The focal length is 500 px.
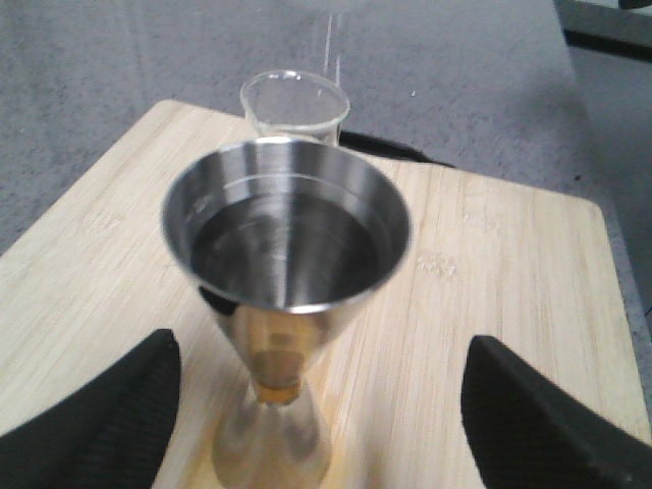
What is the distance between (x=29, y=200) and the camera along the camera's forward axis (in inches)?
10.60

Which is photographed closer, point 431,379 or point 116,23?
point 431,379

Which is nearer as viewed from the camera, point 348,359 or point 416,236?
point 348,359

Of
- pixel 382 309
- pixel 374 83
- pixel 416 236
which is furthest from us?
pixel 374 83

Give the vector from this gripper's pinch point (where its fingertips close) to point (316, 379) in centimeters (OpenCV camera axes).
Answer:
(-0.4, 2.7, 8.0)

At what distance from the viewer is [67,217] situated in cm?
24.1

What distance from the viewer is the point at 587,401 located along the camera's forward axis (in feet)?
0.663

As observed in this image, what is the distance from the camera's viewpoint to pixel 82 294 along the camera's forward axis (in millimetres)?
211

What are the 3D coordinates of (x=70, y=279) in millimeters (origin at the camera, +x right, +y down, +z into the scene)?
(-109, 24, 216)

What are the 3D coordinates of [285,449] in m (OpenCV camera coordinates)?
(-0.013, 0.069, 0.155)

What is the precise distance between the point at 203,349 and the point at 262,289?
10.0 cm

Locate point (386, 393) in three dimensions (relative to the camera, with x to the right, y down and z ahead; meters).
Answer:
(0.023, 0.066, 0.195)

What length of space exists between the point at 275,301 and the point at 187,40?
37.1 cm

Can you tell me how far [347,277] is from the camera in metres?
0.109

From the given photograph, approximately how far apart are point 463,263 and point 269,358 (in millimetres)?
166

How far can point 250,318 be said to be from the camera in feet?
0.294

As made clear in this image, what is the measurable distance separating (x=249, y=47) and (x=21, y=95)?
177 millimetres

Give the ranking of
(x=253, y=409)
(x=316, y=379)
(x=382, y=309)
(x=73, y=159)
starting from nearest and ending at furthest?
1. (x=253, y=409)
2. (x=316, y=379)
3. (x=382, y=309)
4. (x=73, y=159)

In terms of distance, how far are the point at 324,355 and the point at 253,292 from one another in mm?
100

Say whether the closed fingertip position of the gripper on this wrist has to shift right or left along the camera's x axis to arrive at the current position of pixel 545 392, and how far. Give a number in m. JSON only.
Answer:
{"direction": "right", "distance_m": 0.039}

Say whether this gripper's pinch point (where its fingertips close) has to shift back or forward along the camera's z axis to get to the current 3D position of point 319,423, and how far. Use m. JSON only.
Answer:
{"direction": "forward", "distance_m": 0.065}

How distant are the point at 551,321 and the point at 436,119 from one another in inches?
7.69

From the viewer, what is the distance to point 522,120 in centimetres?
39.4

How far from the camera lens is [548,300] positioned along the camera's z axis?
23.8cm

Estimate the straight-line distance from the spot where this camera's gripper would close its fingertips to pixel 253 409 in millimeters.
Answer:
46

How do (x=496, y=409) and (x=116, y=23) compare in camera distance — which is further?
(x=116, y=23)

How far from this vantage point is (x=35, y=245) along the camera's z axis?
227mm
